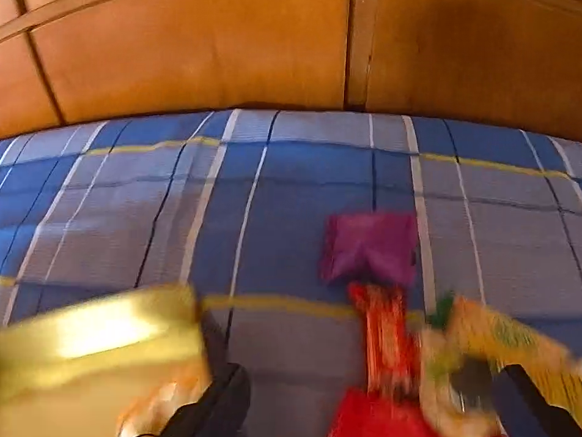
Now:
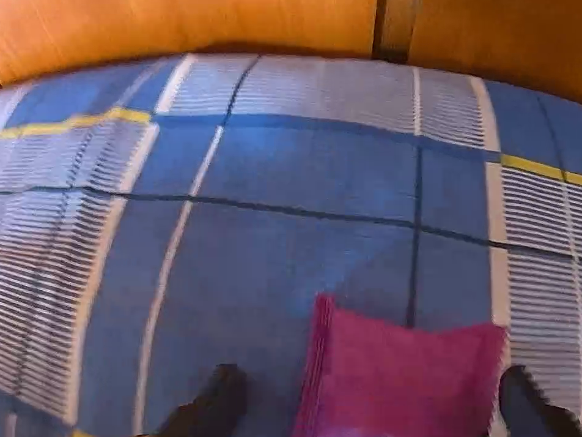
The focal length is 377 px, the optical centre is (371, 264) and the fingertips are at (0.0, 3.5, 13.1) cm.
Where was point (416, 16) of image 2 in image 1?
[368, 77]
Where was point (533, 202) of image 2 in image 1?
[438, 173]
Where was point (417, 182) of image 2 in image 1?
[373, 168]
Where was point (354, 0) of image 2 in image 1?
[331, 72]
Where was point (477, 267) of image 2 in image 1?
[408, 203]
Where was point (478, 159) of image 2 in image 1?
[406, 156]
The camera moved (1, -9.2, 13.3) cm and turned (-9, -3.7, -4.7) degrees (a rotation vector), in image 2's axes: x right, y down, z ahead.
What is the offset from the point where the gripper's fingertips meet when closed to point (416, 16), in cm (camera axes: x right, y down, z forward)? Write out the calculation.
Match in image 1: (368, 77)
Lens distortion: too large to triangulate
Depth by eye ≈ 19.0 cm
Right of the camera ≈ 2.7 cm
Down from the camera ≈ -15.0 cm
From the fingertips = (right, down, depth) − fingertips = (2.7, -15.0, 19.0) − (0.0, 3.5, 13.1) = (2.7, -18.5, 5.9) cm
Would the fingertips close on that exact spot? no
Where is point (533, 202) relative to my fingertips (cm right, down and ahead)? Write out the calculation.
Match in image 1: (438, 173)
Lens distortion: large, but it has little effect on this depth
Without the rotation = (438, 173) rotated by (9, 3.7, 4.7) degrees = (478, 113)
Disparity in y = 113 − 202 = -89 px
Pixels from centre = 113 − 264 = -151 px
Depth = (focal length × move down − pixels from centre × move ahead) ÷ disparity = (377 × (-9.2) − (-151) × 13.3) ÷ (-89) = (-3468.4 − (-2008.3)) ÷ (-89) = -1460.1 ÷ (-89) = 16.4 cm
Right of the camera ≈ 7.6 cm
Down from the camera ≈ -3.0 cm
From the fingertips = (right, down, depth) − fingertips = (7.6, -3.0, 16.4) − (0.0, 3.5, 13.1) = (7.6, -6.5, 3.3) cm
Would the fingertips close on that exact spot? no
